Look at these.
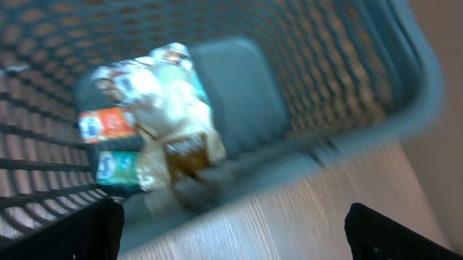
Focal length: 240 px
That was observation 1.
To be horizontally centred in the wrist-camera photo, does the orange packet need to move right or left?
right

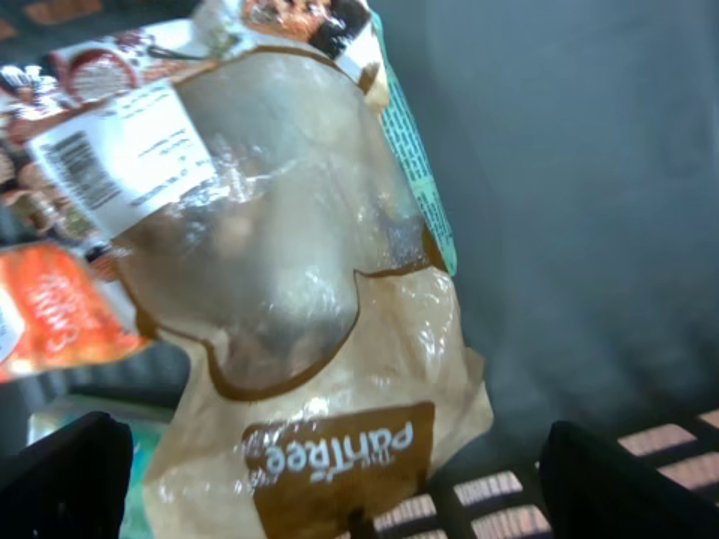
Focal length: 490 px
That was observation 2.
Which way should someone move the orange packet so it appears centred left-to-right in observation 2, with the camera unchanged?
right

